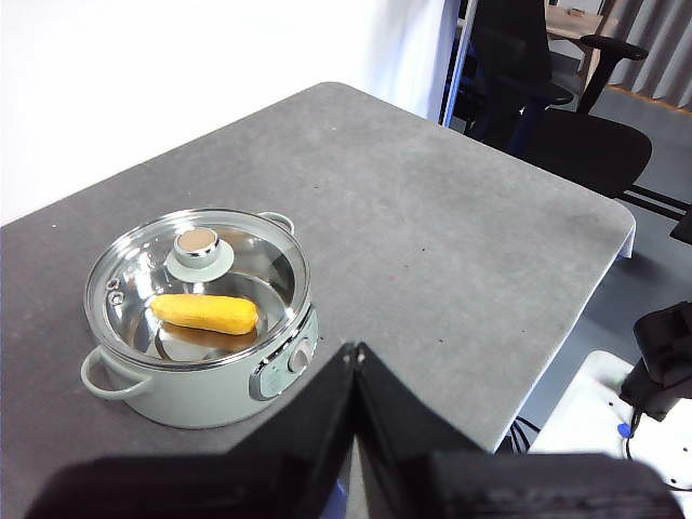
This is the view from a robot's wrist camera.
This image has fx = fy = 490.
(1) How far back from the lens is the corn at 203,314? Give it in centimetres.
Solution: 59.3
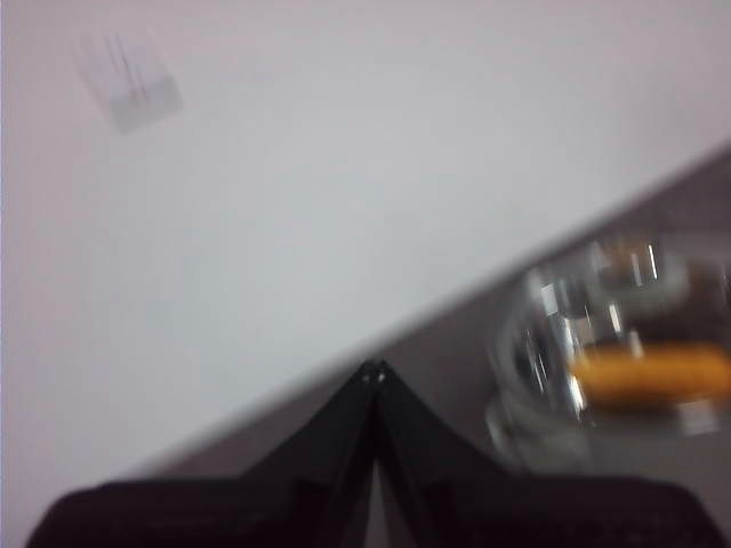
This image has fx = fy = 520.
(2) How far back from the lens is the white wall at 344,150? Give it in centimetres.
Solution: 75.4
